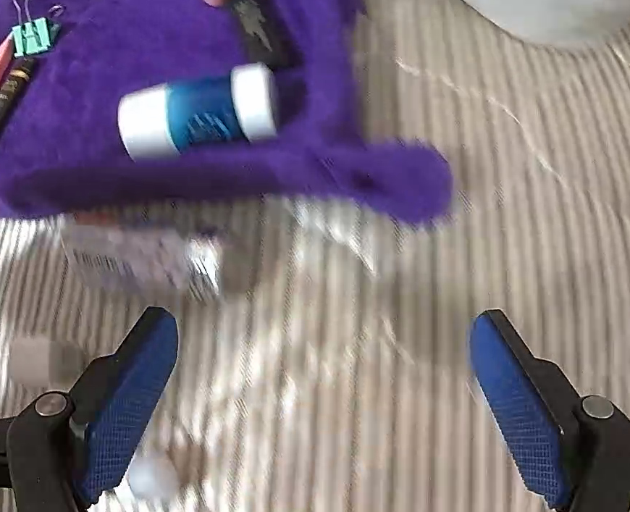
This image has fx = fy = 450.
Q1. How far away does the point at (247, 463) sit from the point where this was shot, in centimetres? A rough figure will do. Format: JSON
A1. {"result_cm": 17}

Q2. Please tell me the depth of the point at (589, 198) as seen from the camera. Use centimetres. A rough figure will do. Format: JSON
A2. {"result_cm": 19}

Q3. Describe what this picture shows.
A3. A gripper with two blue-padded fingers is held over a striped beige fabric surface, with a purple cloth and several small items lying on it.

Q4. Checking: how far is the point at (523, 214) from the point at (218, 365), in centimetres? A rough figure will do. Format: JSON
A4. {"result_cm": 15}

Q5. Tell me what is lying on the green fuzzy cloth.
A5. The fuzzy cloth is purple, not green; a blue and white container and other small items lie on it.

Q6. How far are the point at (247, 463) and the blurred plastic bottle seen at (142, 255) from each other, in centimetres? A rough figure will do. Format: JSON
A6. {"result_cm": 10}

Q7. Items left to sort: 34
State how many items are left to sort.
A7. There are 34 items left to sort.

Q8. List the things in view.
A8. There is a purple cloth, a blue and white cylindrical container, a blurry clear item with a barcode, a teal binder clip, a few other small items, striped beige fabric and two gripper fingers.

